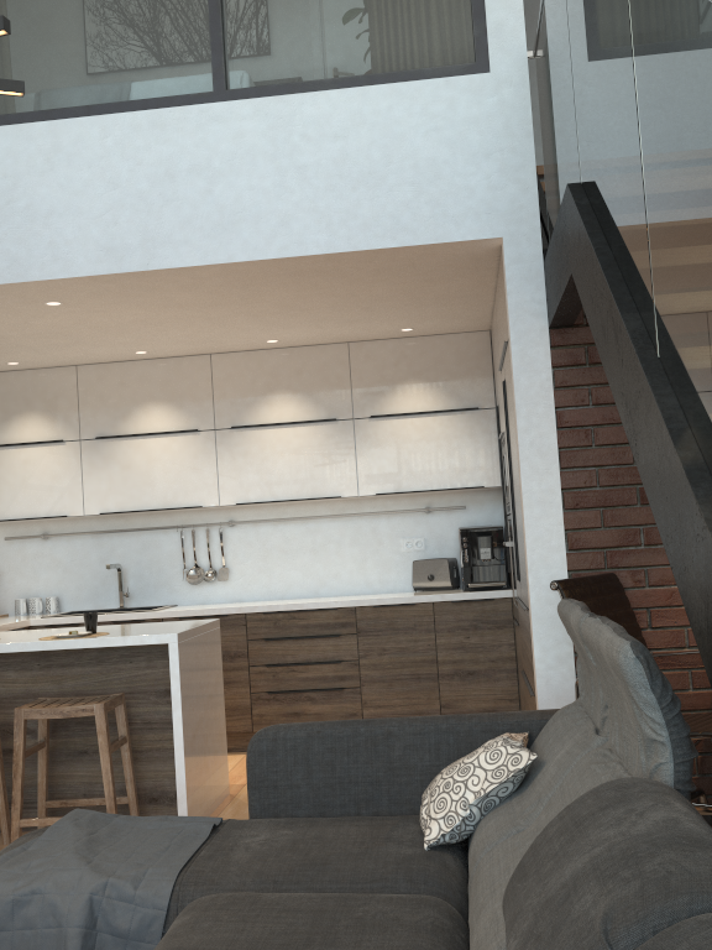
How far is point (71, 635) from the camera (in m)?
4.773
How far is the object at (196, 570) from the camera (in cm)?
701.3
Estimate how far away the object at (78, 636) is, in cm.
482.3
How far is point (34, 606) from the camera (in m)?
7.029
